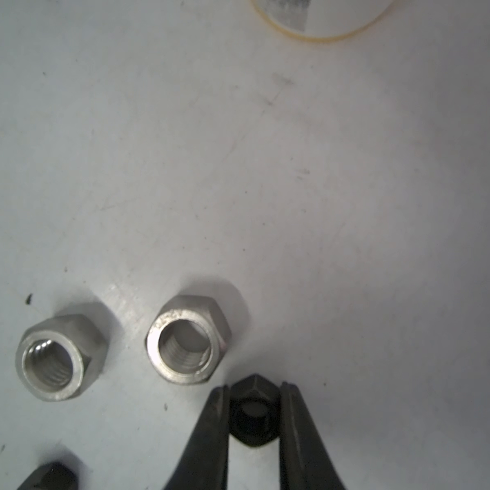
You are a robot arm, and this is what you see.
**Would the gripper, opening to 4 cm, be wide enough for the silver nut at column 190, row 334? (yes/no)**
Yes

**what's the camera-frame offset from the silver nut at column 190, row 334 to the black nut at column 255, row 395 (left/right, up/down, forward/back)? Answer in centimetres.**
right: 2.2, then down: 1.6, then back: 0.7

